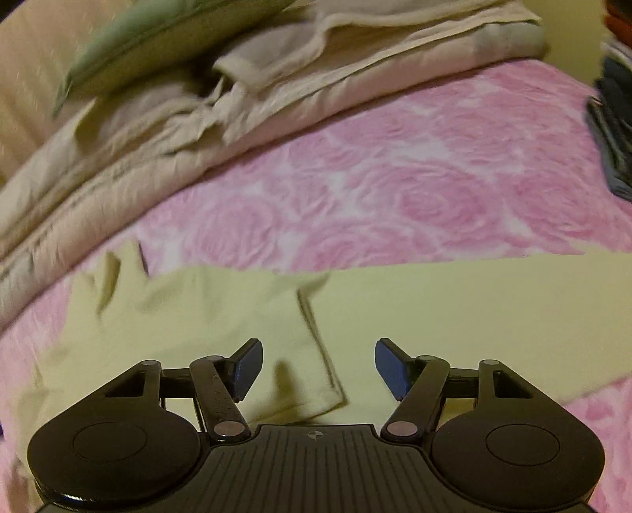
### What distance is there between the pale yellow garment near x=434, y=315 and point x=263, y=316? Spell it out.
Twelve centimetres

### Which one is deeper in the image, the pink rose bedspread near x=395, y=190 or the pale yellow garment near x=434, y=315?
The pink rose bedspread

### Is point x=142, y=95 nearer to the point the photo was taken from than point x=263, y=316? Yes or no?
No

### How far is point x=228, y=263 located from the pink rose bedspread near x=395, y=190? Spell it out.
Seventeen centimetres

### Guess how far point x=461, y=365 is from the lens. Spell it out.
Sixteen centimetres

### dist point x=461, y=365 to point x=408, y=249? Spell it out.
Ten centimetres

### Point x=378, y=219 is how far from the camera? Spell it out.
Twenty-five centimetres

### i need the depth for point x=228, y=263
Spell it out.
Twenty-seven centimetres

